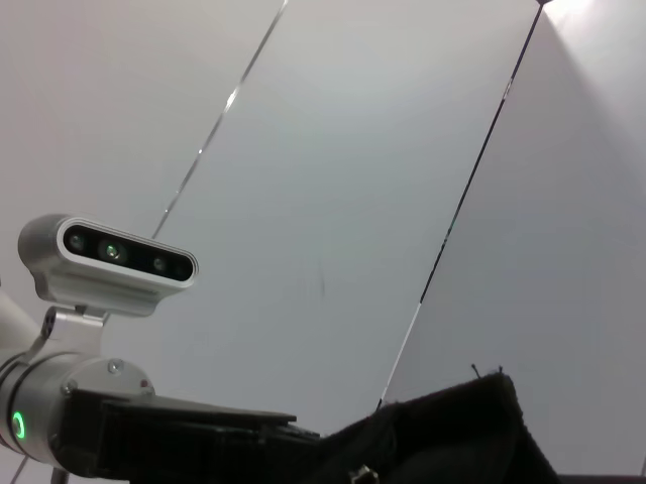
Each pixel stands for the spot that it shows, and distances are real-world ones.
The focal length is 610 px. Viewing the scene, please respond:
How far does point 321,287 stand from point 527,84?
1.380 ft

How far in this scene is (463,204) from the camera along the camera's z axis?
2.818 ft

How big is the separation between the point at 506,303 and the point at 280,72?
0.395 metres

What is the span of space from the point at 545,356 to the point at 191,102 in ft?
1.603

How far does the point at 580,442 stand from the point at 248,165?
1.537ft

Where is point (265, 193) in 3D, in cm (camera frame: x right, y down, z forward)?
(-7.9, -6.2, 75.3)

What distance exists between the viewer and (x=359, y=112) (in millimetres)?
813

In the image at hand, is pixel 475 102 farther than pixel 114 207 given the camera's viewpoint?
Yes

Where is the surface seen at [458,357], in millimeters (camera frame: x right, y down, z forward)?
(155, 137, 735)

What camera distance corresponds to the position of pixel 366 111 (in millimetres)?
818

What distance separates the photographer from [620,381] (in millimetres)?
588

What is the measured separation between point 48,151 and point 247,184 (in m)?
0.219

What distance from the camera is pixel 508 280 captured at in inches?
28.92

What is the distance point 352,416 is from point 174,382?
0.774ft

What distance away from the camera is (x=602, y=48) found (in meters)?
0.822

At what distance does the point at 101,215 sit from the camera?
671mm

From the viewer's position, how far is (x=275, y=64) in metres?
0.766

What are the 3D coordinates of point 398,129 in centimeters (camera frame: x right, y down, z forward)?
(9.3, -15.6, 83.4)

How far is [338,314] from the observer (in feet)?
2.571
